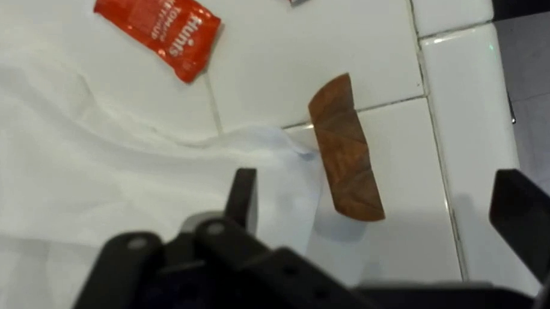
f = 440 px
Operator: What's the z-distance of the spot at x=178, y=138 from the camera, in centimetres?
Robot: 24.7 centimetres.
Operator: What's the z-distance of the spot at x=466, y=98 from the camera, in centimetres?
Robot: 23.3 centimetres.
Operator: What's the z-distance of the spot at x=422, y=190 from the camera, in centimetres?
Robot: 24.6 centimetres.
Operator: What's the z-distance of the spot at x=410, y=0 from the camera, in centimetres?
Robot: 22.7 centimetres.
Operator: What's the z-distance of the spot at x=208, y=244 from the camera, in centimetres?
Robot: 11.1 centimetres.
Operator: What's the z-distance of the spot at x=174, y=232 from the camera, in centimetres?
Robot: 24.1 centimetres.
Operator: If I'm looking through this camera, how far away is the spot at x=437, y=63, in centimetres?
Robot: 23.1 centimetres.
